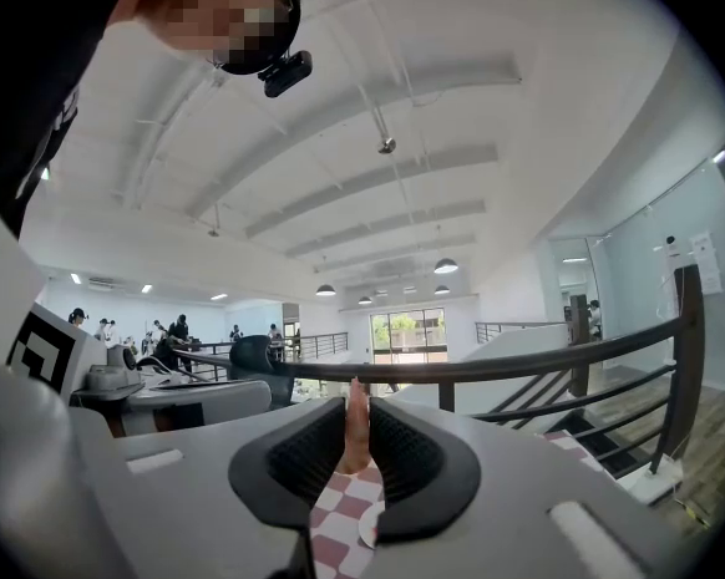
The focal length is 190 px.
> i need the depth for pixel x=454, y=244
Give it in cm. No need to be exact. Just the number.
475
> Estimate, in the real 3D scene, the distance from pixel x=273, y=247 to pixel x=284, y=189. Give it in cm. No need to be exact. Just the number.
213
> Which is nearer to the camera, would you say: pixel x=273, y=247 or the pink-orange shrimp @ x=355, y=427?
pink-orange shrimp @ x=355, y=427
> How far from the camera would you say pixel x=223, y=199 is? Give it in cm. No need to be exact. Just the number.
287
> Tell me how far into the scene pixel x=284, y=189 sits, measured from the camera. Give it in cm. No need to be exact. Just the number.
310
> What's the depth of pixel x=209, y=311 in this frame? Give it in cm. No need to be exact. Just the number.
413
